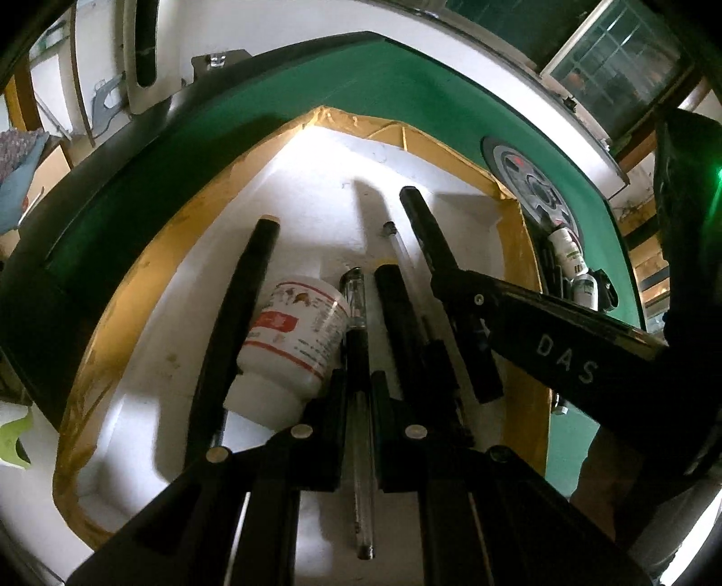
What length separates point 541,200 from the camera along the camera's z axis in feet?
1.030

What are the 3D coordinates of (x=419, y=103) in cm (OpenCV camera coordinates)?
(8.5, -27.9, 30.6)

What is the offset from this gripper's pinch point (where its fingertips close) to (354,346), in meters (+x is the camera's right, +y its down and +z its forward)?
(-0.001, -0.016, -0.005)

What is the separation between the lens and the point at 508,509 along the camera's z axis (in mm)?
43

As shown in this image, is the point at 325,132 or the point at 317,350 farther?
the point at 325,132

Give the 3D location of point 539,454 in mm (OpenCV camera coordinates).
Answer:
(86, 71, 98)

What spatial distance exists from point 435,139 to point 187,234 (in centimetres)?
18.1

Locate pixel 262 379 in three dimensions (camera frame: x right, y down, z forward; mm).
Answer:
(-33, 26, 90)

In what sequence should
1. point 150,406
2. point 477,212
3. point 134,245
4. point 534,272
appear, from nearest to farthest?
point 150,406, point 134,245, point 534,272, point 477,212

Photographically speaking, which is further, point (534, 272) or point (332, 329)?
point (534, 272)

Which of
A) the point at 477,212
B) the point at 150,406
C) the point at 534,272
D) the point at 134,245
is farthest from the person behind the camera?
the point at 477,212

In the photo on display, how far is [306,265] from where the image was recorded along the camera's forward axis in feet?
0.491

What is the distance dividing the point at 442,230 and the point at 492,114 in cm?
43.9

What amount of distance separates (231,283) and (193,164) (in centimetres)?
11.6

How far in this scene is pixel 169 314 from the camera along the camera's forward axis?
0.111 metres

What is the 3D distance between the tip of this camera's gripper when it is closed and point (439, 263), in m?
0.075

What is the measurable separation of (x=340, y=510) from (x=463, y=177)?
0.236m

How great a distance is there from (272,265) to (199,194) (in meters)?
0.055

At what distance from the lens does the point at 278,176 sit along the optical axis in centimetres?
16.3

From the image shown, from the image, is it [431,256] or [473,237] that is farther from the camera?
[473,237]

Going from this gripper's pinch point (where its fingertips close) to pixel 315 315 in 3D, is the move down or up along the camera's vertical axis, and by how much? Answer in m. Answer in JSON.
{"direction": "up", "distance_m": 0.031}

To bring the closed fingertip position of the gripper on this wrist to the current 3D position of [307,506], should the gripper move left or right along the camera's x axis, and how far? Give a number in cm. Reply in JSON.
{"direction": "left", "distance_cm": 2.3}

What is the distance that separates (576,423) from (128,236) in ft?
1.258

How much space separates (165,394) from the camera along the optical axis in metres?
0.097

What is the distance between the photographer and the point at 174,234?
9.4 centimetres

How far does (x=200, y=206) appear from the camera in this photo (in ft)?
0.343

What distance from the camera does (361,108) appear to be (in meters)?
0.249
